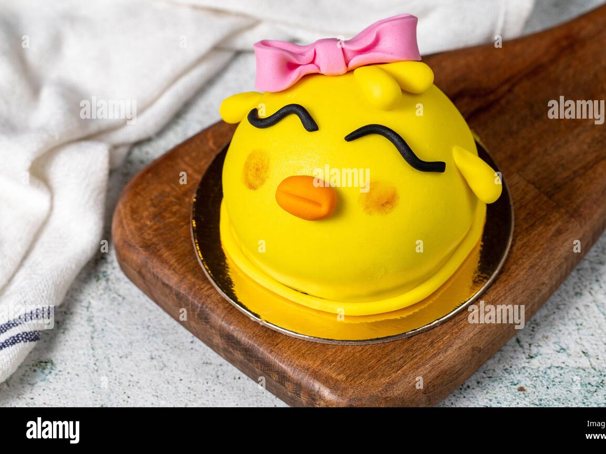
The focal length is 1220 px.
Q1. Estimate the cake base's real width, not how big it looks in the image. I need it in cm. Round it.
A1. ~10 cm

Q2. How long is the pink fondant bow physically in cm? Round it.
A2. ~5 cm

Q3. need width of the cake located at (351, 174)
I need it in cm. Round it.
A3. ~9 cm

